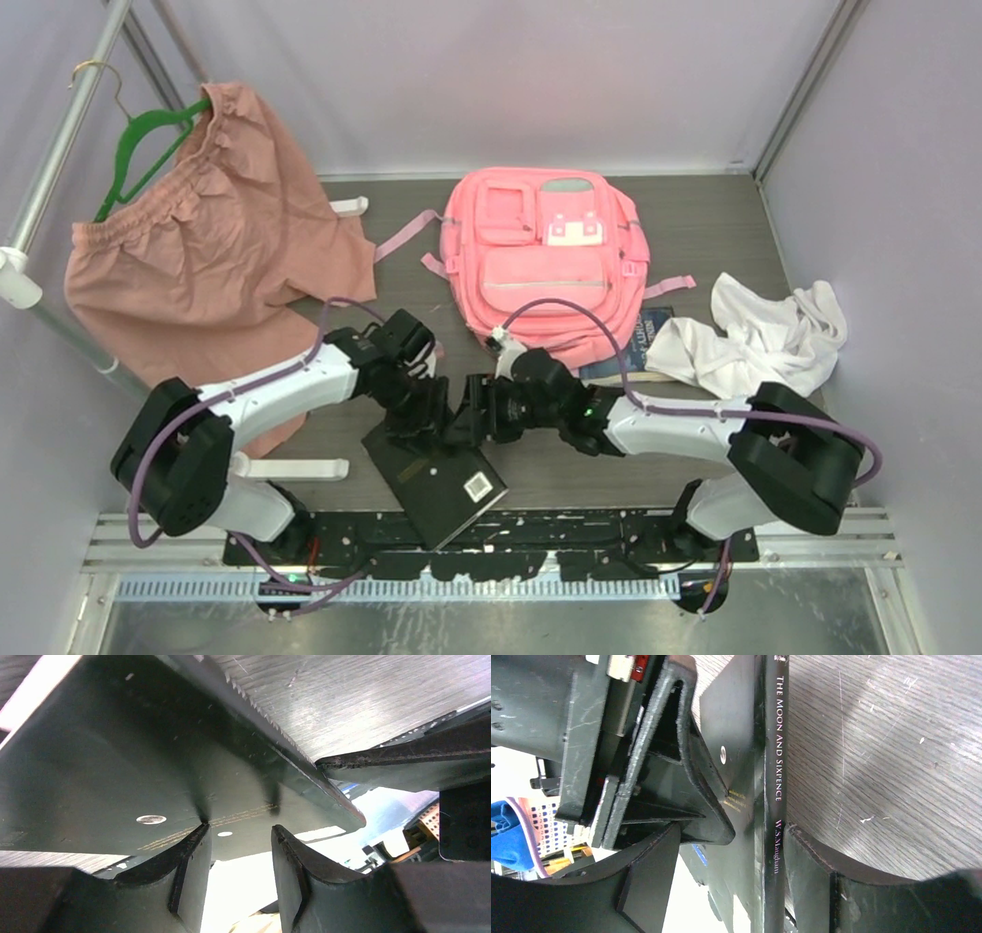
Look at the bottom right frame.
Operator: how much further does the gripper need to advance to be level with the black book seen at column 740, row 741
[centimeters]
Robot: ~4.9 cm
